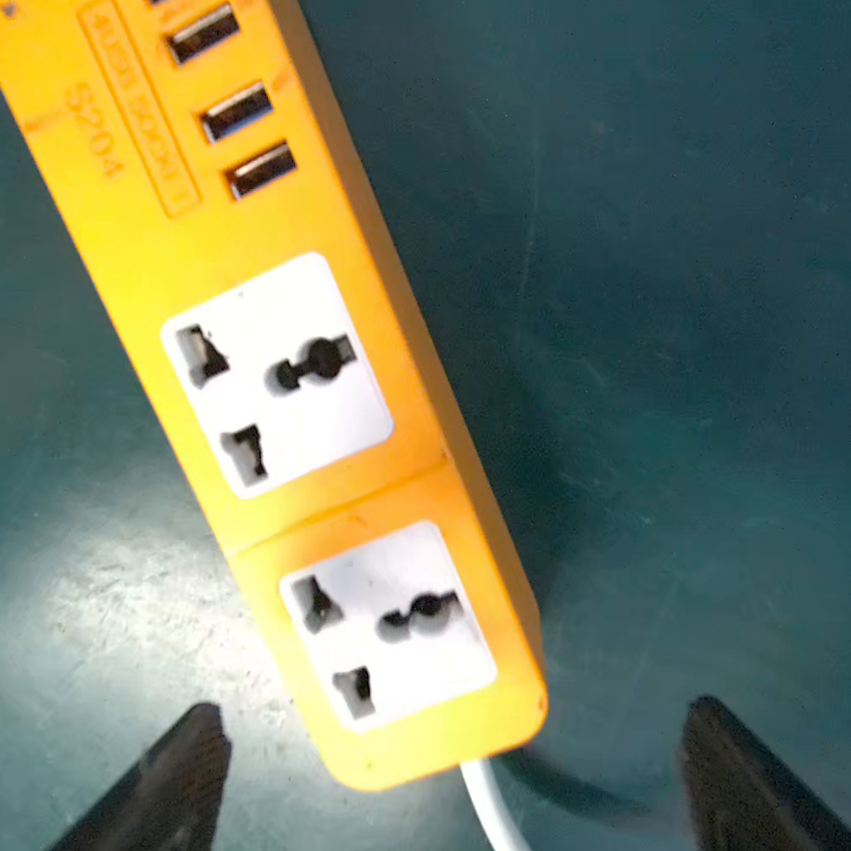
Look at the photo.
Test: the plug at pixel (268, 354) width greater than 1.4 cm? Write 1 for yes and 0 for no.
1

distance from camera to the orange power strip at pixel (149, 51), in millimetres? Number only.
93

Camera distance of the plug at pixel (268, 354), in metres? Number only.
0.104

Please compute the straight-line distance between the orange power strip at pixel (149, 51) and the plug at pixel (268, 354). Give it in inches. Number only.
1.9

